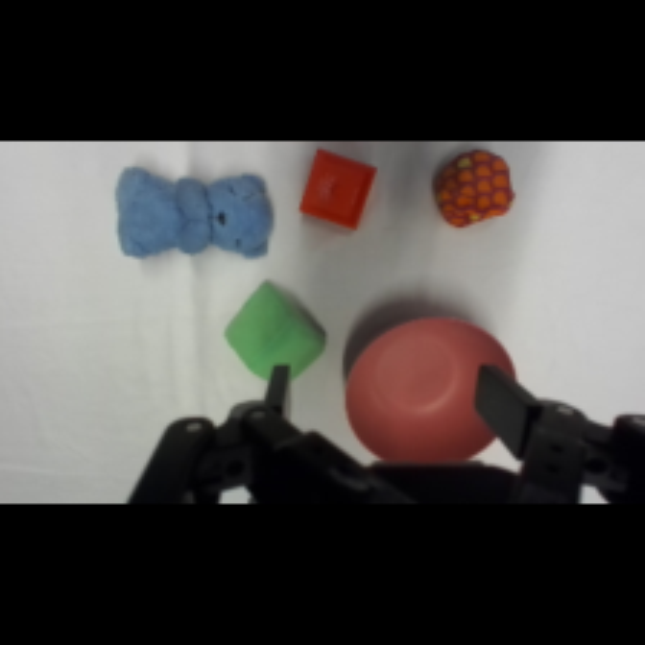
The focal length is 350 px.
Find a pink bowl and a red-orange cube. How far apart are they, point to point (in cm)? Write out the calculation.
Pink bowl: at (427, 393), depth ≈ 41.5 cm
Red-orange cube: at (338, 188), depth ≈ 31.3 cm
Difference in the image plane ≈ 23.2 cm
Depth difference = 41.5 - 31.3 = 10.2 cm
Total distance = √(difference in the image plane² + depth difference²) = √(23.2² + 10.2²) = 25.3 cm
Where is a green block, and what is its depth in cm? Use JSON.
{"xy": [274, 326], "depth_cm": 36.1}
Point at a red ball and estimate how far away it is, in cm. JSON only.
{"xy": [473, 188], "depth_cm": 31.0}
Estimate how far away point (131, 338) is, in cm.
40.6
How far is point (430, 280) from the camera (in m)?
0.384
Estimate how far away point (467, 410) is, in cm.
39.8
